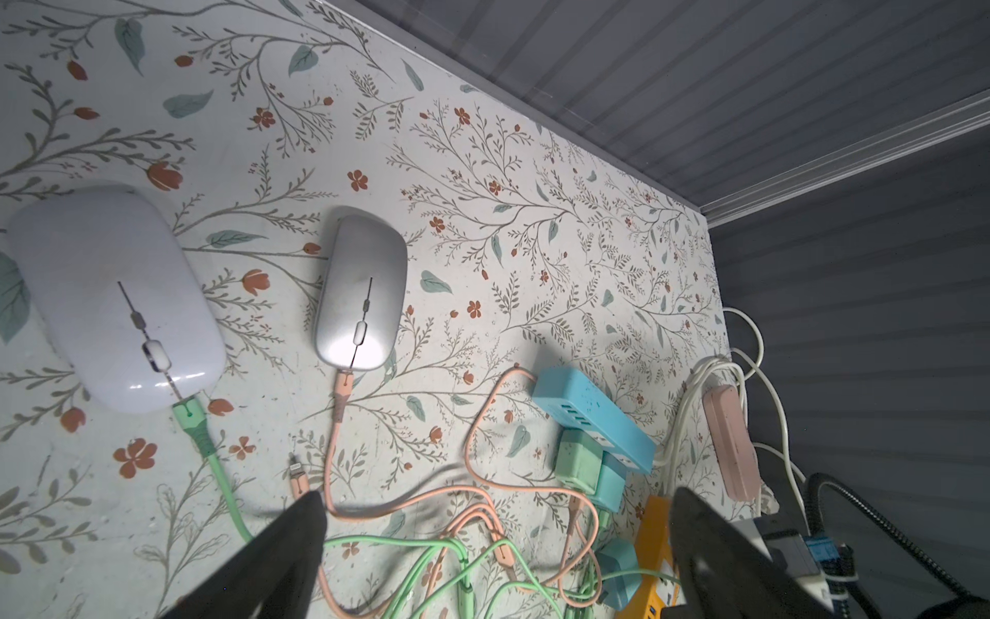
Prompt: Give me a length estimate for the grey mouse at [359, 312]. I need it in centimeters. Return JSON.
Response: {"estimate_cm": 10.5}

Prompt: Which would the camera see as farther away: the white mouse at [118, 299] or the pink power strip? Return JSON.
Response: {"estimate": "pink power strip"}

